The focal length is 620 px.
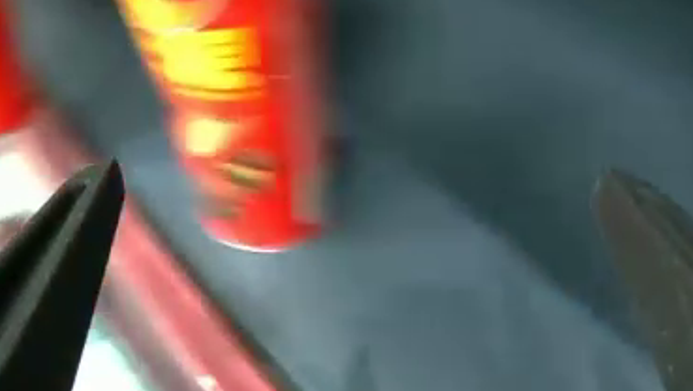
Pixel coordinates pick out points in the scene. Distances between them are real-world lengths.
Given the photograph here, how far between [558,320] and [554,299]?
11mm

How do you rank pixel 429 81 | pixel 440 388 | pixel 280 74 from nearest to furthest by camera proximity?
pixel 280 74
pixel 440 388
pixel 429 81

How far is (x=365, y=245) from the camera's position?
1.021ft

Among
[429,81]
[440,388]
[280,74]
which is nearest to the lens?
[280,74]

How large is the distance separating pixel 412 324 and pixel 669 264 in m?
0.197

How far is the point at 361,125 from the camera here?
363 mm

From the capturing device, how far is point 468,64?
39.1 centimetres

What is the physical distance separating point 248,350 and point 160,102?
18.1cm

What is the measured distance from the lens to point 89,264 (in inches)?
3.93

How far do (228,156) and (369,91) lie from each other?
0.599 feet

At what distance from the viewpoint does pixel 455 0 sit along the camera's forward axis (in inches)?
16.91

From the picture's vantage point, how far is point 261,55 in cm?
18.3

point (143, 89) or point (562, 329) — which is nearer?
point (562, 329)

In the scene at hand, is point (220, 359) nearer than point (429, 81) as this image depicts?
Yes

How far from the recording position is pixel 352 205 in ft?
1.072

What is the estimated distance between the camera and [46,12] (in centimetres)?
44.6

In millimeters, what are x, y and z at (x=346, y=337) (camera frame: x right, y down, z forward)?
(0, 65, 282)

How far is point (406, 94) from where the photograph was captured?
37.7 centimetres

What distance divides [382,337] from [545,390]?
0.074 meters

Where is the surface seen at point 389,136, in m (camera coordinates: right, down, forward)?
(0.025, -0.034, 0.357)

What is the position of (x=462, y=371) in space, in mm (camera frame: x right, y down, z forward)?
(51, 78, 272)

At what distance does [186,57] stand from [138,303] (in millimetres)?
177

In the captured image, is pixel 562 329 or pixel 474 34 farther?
pixel 474 34
